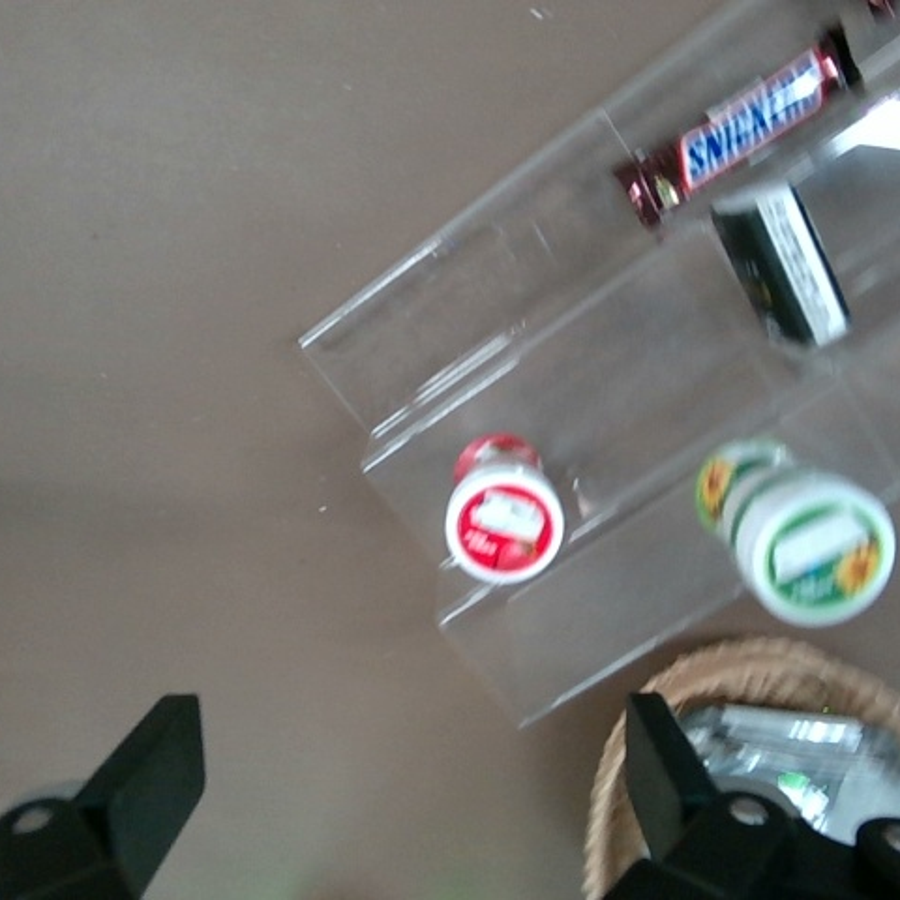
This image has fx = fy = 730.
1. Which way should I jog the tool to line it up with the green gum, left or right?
Right.
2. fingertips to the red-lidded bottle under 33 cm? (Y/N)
Y.
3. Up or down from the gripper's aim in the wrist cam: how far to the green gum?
Up: 0.4 cm.
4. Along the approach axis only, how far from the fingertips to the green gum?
Approx. 11.6 cm.
